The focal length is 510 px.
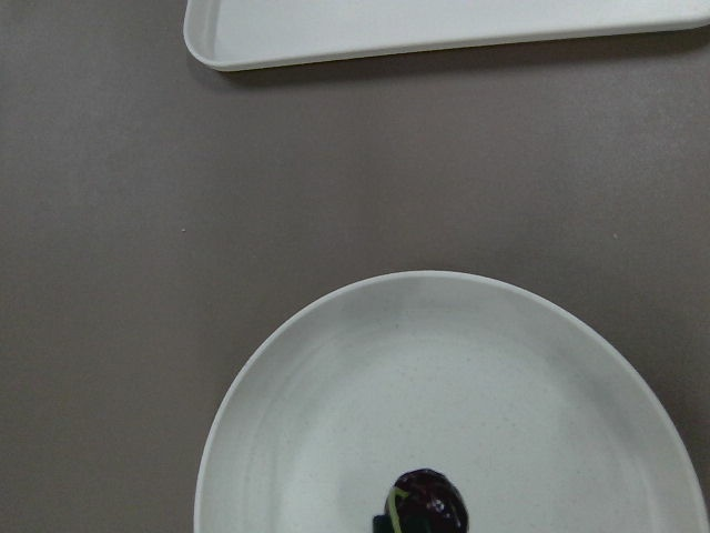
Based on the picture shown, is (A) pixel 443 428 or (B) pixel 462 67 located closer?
(A) pixel 443 428

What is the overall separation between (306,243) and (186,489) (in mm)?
136

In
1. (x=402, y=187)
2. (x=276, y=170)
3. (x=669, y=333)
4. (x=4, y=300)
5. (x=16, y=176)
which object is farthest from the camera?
(x=16, y=176)

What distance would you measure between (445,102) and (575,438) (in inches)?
6.77

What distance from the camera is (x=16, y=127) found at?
1.136 ft

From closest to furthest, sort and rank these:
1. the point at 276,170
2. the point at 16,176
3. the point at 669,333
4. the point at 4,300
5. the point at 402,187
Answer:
the point at 669,333, the point at 402,187, the point at 276,170, the point at 4,300, the point at 16,176

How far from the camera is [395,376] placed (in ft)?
0.775

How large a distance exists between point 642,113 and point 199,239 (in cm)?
23.5

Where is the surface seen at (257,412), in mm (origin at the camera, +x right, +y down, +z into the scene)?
(-45, 68, 235)

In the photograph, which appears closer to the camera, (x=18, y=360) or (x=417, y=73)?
(x=417, y=73)

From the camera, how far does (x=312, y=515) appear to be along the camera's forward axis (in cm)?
23.1

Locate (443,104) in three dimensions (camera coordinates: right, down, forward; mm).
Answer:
(45, -84, 268)

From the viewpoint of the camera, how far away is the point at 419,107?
27.2 centimetres

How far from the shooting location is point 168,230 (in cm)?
29.4

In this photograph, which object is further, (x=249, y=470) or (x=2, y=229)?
(x=2, y=229)

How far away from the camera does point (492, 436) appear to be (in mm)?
221

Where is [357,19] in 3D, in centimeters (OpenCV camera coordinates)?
(0.1, -14.0, 29.3)

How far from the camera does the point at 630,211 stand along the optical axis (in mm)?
232

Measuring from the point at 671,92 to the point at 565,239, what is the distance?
0.086 metres

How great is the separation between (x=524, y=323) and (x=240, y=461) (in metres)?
0.140

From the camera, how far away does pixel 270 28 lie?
0.309m

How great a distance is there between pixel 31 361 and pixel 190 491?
0.127 meters

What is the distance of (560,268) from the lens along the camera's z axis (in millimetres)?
234
